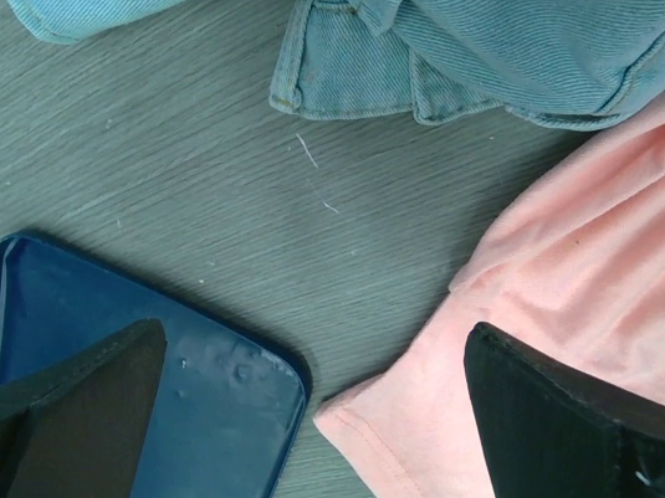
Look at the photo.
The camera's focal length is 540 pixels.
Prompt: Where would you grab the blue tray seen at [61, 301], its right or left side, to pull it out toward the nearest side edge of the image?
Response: left

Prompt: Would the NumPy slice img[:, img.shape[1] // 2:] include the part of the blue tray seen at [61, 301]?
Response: no

